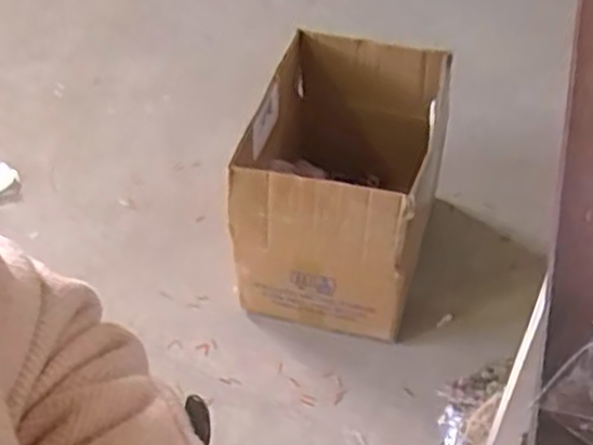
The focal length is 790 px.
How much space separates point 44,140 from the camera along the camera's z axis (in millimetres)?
1725

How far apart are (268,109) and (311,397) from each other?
460mm

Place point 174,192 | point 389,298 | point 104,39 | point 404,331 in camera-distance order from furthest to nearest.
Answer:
point 104,39 > point 174,192 > point 404,331 > point 389,298

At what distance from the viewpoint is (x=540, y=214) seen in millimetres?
1476

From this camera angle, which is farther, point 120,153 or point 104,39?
point 104,39

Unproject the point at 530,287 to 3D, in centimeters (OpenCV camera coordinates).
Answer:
(40.8, 11.4, 136.1)

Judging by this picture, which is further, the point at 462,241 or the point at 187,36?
the point at 187,36

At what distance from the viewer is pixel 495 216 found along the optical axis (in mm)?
1511

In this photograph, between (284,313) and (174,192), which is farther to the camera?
(174,192)

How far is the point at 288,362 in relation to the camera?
1.279 m

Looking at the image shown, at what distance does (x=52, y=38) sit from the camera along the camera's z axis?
1.965m

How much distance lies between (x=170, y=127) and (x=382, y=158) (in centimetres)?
47.6

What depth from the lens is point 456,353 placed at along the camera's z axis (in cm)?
127.4

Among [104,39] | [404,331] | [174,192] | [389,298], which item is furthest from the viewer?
[104,39]

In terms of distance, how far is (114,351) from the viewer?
1.218 ft

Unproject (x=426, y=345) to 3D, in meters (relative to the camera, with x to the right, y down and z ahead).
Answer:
(0.220, 0.207, 1.308)

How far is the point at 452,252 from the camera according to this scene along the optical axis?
1480 millimetres

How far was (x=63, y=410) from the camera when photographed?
0.330 meters

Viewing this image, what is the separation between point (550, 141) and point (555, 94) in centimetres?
17.8

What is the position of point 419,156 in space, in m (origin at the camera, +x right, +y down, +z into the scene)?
(0.213, -0.109, 1.395)

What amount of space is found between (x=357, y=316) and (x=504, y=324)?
0.248 metres

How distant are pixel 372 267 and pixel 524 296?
1.059ft

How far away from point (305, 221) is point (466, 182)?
51.9cm
